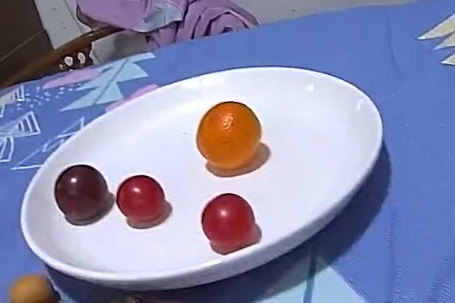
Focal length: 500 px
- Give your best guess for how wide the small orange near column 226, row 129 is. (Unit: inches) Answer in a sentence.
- That'd be about 1.8 inches.
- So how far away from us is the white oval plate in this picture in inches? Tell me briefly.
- 14.5 inches.
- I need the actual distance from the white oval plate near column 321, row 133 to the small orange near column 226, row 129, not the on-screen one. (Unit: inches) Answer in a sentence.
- That's roughly 2.8 inches.
